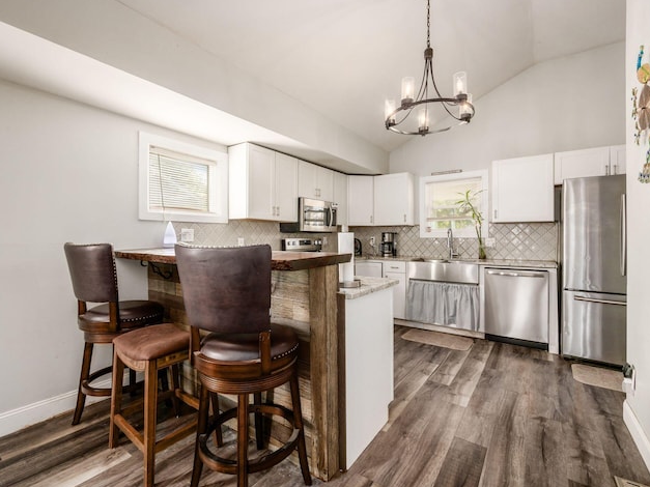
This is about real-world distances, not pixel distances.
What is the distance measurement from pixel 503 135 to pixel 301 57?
9.59ft

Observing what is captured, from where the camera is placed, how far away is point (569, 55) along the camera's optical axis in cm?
372

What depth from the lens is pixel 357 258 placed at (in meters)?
4.61

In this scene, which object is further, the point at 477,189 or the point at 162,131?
the point at 477,189

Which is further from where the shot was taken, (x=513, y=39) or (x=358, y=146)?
(x=358, y=146)

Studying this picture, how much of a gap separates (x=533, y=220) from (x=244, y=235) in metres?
3.40

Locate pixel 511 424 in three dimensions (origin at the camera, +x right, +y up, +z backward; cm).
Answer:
(121, -117, -201)

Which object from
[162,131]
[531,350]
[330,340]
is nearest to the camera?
[330,340]

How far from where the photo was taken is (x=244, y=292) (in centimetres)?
116

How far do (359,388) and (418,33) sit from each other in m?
3.15

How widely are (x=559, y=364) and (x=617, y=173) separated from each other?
205cm

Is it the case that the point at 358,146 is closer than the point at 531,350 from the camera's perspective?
No

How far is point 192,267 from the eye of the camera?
1.20 metres

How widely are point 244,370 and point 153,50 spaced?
7.07 ft

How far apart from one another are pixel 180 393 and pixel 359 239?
387 centimetres

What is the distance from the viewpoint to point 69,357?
2.26 meters

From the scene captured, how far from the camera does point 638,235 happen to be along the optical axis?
189 centimetres

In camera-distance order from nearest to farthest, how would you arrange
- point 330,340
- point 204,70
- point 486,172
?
point 330,340, point 204,70, point 486,172

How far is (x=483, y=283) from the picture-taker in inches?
145

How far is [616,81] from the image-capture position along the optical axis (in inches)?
137

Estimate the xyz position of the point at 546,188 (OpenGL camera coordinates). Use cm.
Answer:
(253, 63, -353)

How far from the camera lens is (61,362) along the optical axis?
2.22 meters

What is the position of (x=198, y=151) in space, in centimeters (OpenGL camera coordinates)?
(-129, 93, -312)
